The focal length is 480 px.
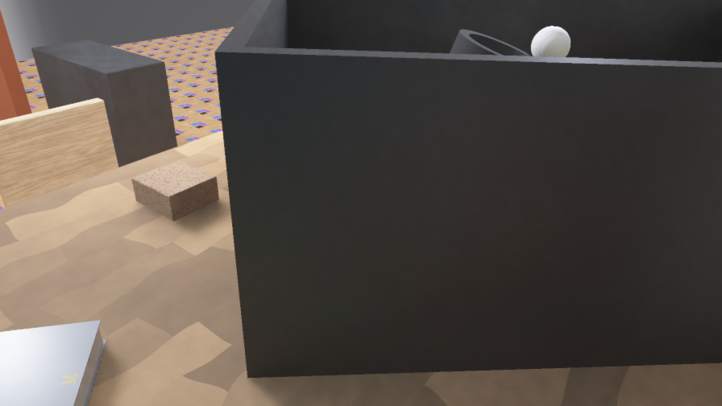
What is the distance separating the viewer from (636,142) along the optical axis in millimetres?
262

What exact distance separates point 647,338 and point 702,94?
0.595ft

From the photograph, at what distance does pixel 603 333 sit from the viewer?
0.336m

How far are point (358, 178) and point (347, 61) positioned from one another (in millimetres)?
63

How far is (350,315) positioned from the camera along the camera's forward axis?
30.9cm

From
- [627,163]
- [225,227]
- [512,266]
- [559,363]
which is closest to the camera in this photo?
[627,163]

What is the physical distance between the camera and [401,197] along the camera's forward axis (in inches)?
10.53

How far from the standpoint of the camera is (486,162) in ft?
0.855

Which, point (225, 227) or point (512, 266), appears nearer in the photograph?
point (512, 266)

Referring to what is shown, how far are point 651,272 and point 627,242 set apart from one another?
3.5cm

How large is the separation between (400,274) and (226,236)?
0.241 metres

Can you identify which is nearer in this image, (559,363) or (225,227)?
(559,363)

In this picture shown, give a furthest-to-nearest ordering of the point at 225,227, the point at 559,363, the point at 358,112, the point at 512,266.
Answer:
the point at 225,227 → the point at 559,363 → the point at 512,266 → the point at 358,112

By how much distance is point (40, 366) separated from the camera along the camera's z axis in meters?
0.305

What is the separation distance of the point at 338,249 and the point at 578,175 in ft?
0.470

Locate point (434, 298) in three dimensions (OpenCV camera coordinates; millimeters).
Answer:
(47, 61, 307)

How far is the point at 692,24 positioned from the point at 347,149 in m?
0.610

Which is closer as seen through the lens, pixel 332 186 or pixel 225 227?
pixel 332 186

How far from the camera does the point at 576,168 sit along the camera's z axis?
10.52 inches

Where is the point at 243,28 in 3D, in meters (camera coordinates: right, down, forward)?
(-0.066, -0.099, 0.271)

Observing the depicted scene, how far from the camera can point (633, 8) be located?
606mm

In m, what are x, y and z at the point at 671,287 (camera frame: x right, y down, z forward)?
(0.207, 0.057, 0.320)

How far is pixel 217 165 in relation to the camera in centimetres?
61.2
